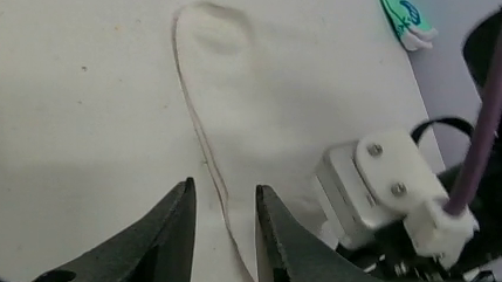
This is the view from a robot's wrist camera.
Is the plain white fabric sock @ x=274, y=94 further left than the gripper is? no
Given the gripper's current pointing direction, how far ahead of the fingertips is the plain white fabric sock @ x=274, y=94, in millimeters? ~217 millimeters
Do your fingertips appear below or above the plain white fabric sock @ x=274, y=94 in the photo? below
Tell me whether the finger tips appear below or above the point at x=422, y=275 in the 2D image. above
